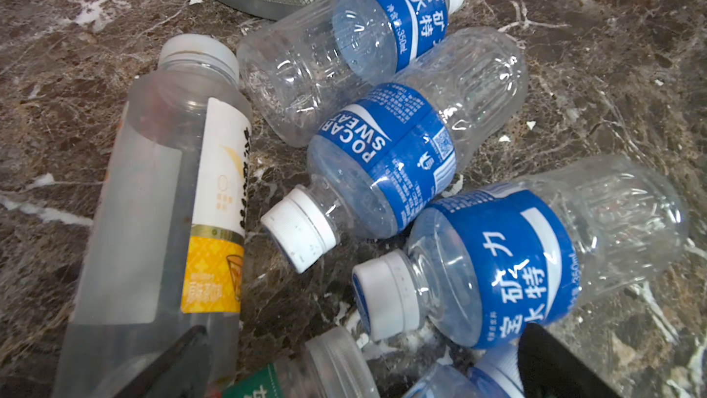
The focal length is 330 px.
- Does dragging the yellow-white-labelled bottle located at (164, 256) leftward take it away from the middle of the image?
- Yes.
- Suppose the yellow-white-labelled bottle located at (164, 256) is pushed on its right side, camera view. Does it slide toward the white-capped bottle located at (389, 150)?
- No.
